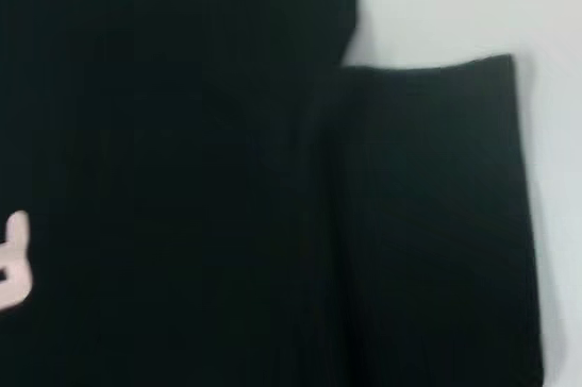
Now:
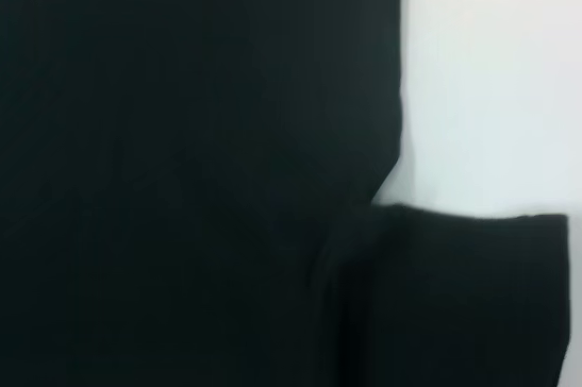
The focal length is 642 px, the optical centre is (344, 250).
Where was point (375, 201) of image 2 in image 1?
[344, 66]
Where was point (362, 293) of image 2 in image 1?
[343, 146]
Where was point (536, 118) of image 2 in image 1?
out of view
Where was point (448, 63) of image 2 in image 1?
out of view
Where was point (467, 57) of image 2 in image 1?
out of view
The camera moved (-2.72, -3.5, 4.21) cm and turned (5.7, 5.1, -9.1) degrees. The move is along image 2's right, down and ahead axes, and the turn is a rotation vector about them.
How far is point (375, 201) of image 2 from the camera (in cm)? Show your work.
Same point in image 1: (344, 66)
Lens distortion: small
With the camera's turn undone = (344, 66) rotated by (-5.7, -5.1, 9.1) degrees = (311, 131)
Disparity in y = 131 - 201 = -70 px
Pixels from centre = 131 - 250 = -119 px
Depth = (focal length * move down - pixels from centre * move ahead) / disparity = (642 * (-3.5) - (-119) * 4.21) / (-70) = (-2247 - (-500.99)) / (-70) = -1746.01 / (-70) = 24.9 cm
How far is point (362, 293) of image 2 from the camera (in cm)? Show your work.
Same point in image 1: (343, 146)
Lens distortion: small
With the camera's turn undone = (343, 146) rotated by (-5.7, -5.1, 9.1) degrees = (298, 207)
Disparity in y = 207 - 293 = -86 px
Pixels from centre = 207 - 250 = -43 px
Depth = (focal length * move down - pixels from centre * move ahead) / disparity = (642 * (-3.5) - (-43) * 4.21) / (-86) = (-2247 - (-181.03)) / (-86) = -2065.97 / (-86) = 24.0 cm
